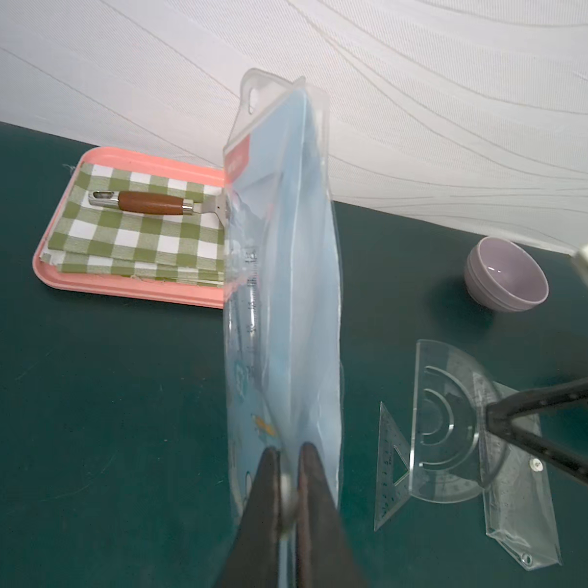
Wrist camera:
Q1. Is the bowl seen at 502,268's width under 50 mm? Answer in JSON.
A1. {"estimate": false}

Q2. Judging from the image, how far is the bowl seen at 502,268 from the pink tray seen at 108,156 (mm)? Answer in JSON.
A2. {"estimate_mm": 604}

